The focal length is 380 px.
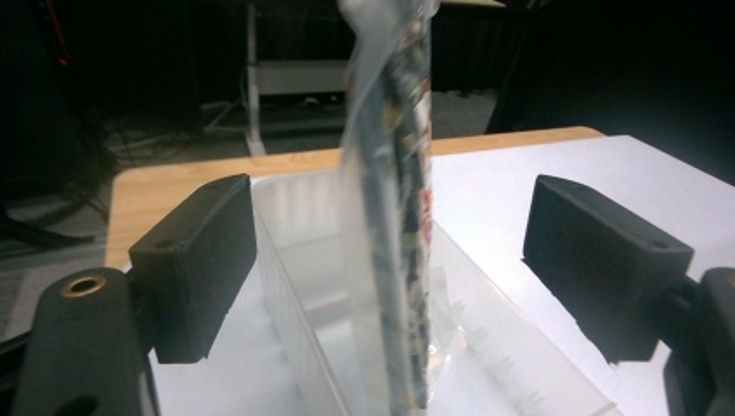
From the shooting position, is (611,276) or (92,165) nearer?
(611,276)

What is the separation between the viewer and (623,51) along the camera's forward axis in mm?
1211

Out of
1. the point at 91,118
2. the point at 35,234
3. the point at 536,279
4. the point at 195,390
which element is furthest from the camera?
the point at 91,118

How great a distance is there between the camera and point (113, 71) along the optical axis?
5.204 ft

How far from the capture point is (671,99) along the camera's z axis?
3.601 ft

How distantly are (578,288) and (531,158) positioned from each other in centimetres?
49.7

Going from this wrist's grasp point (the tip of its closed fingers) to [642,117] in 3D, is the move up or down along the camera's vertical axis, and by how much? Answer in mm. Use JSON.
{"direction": "up", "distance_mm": 283}

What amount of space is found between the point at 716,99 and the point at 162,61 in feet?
6.00

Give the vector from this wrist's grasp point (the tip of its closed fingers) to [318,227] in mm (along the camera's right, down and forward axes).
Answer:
(-40, 19, 161)

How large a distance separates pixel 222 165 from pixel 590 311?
42.5 cm

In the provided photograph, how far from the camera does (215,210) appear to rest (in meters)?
0.08

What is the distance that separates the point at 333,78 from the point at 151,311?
6.054ft

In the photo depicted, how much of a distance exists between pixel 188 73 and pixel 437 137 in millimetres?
1276

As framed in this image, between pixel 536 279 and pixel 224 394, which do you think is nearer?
pixel 224 394

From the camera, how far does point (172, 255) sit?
0.07 metres

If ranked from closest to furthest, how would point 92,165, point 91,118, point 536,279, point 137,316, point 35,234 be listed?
point 137,316 < point 536,279 < point 35,234 < point 92,165 < point 91,118

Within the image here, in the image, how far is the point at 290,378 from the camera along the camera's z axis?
0.24 metres

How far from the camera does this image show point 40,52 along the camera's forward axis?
3.501 ft

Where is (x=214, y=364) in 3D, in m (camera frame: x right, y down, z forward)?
(-0.098, 0.100, 0.239)

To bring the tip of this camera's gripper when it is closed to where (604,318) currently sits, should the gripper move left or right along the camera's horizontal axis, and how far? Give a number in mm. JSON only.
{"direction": "right", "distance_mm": 46}

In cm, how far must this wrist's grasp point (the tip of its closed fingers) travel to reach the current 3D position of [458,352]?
19.7

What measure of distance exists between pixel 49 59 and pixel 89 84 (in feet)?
2.16

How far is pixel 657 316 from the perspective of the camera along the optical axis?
0.07 meters

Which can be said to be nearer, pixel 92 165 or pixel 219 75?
pixel 92 165

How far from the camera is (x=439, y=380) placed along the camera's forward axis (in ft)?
0.81

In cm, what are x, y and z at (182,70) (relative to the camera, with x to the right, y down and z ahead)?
(-72.5, -54.2, 146.8)

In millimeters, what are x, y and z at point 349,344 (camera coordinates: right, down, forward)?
(-13, 95, 262)
